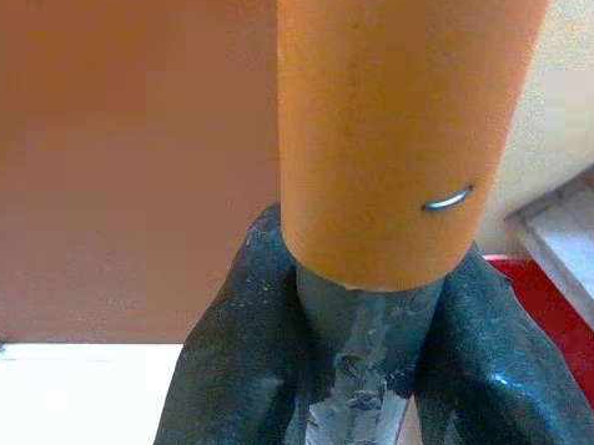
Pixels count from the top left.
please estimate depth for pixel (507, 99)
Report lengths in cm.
6.2 centimeters
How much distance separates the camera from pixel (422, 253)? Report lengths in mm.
60 millimeters
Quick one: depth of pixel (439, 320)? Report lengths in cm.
6.7 centimeters
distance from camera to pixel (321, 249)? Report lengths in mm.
62 millimeters
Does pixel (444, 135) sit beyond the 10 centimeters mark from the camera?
No
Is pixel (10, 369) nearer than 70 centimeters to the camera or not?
No
